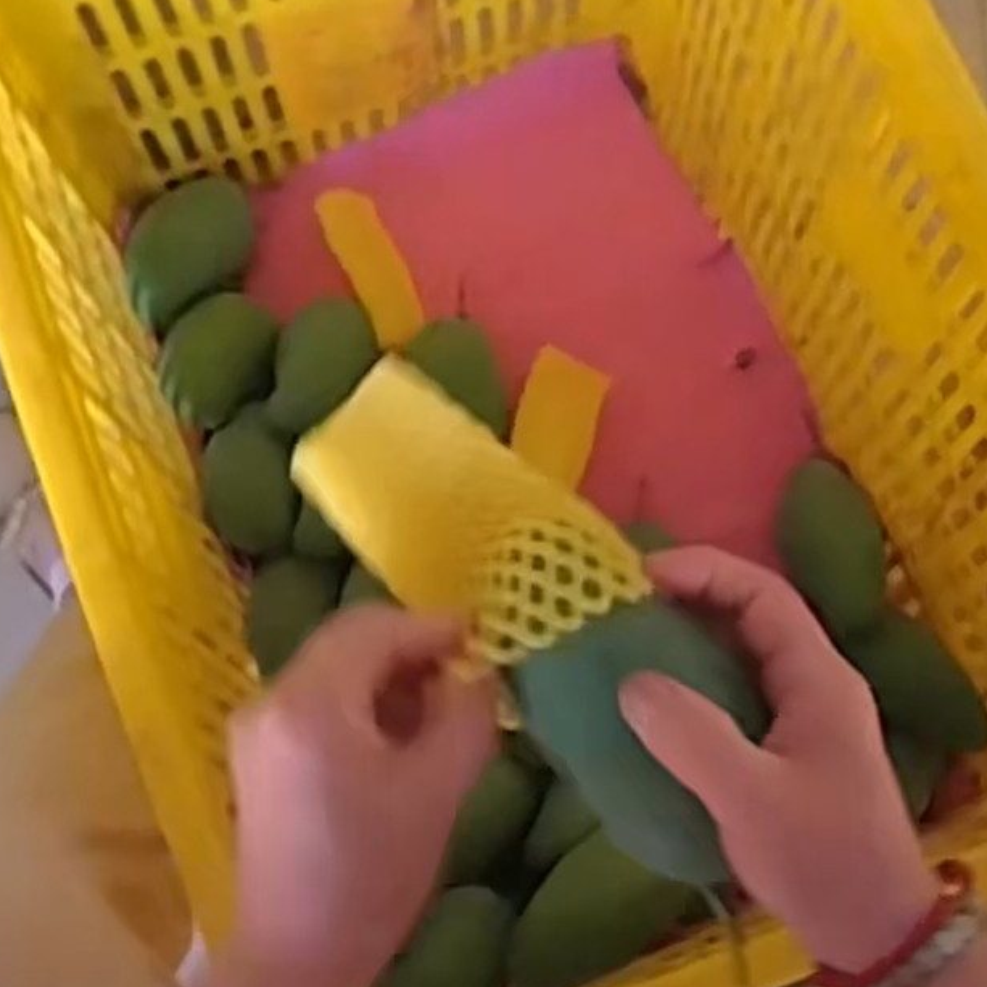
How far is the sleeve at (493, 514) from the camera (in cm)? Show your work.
Endpoints: (357, 385), (639, 603)
Real size: about 11.3 cm
Size in the image = sqrt((639 - 357)^2 + (603 - 385)^2) = 356 px
Focal length: about 1240 px
Depth = focal length * real size / size in the image = 1240 * 11.3 / 356 = 39.4 cm
